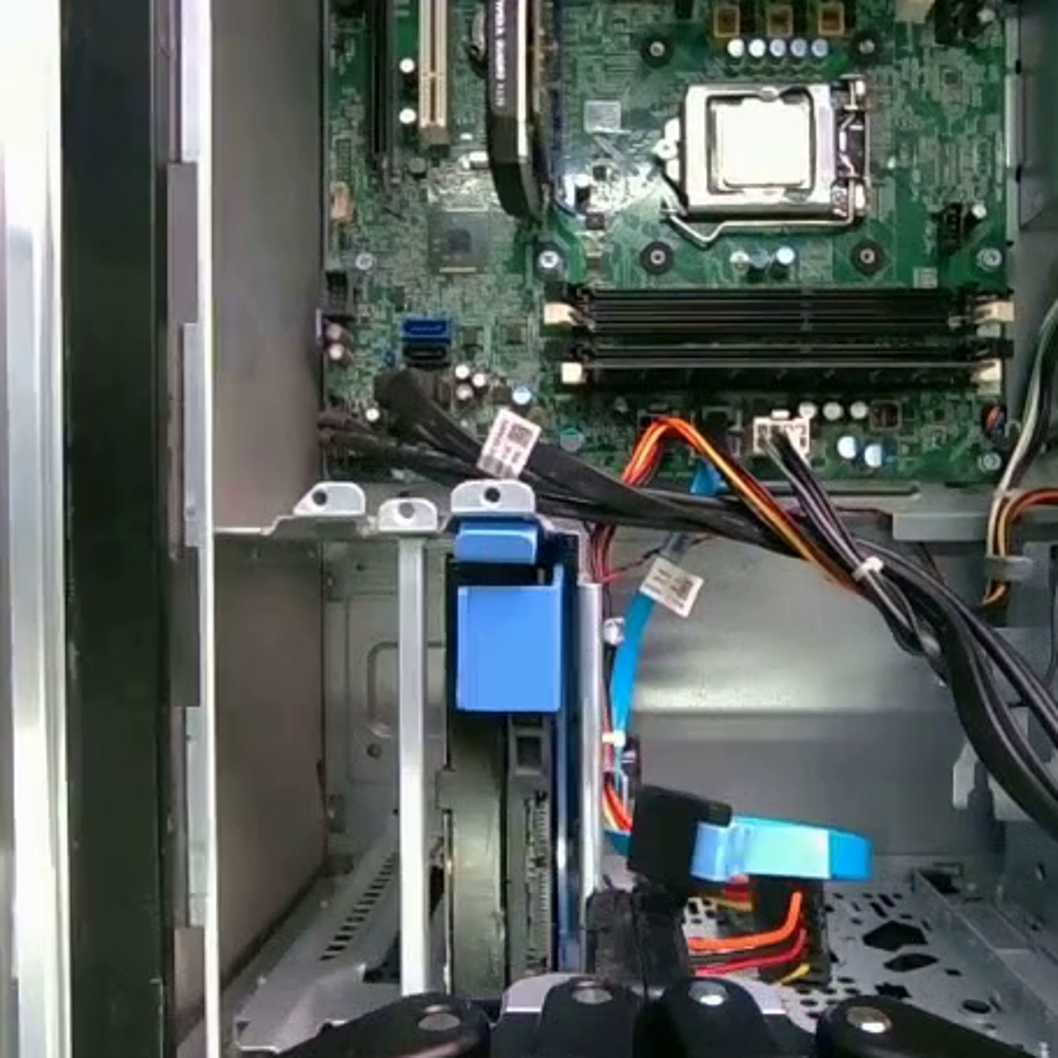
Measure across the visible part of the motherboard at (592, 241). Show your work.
Physical size ≈ 24.3 cm
Edges: (326, 241), (1005, 241)
Size in the image = 1005 − 326 = 679 px
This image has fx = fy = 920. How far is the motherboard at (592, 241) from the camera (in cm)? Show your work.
Distance from the camera = focal length × physical size / size in the image = 920 × 24.3 / 679 = 32.9 cm
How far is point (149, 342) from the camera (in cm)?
17.4
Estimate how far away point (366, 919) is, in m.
0.267
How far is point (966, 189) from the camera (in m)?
0.326
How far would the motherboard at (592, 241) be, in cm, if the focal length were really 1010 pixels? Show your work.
Distance from the camera = focal length × physical size / size in the image = 1010 × 24.3 / 679 = 36.1 cm
